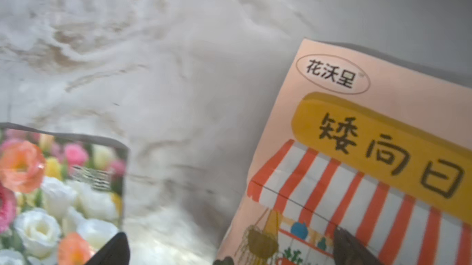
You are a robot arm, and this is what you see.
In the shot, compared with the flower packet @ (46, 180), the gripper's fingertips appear lower.
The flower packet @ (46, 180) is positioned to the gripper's left.
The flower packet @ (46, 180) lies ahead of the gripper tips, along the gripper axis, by 4.1 cm.
